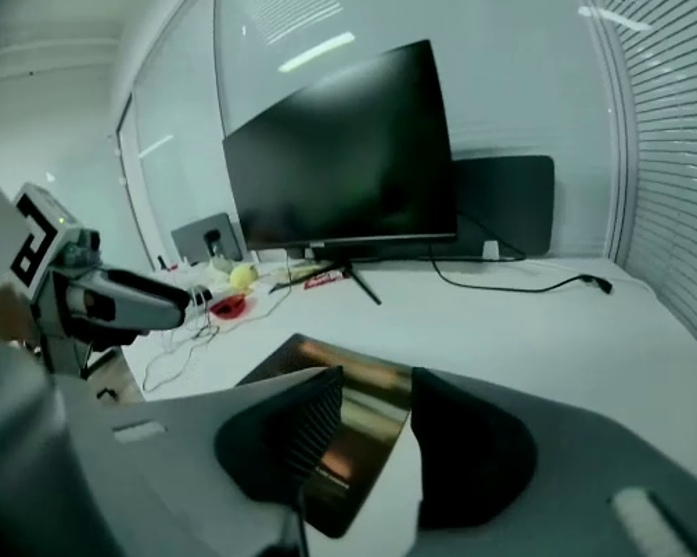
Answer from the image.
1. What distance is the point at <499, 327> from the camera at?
Roughly 10.4 in from the viewpoint.
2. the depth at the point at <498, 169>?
I'd estimate 13.8 in.
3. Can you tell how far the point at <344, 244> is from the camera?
The depth is 18.0 in.
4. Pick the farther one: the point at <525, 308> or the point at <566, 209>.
Looks like the point at <566, 209>.
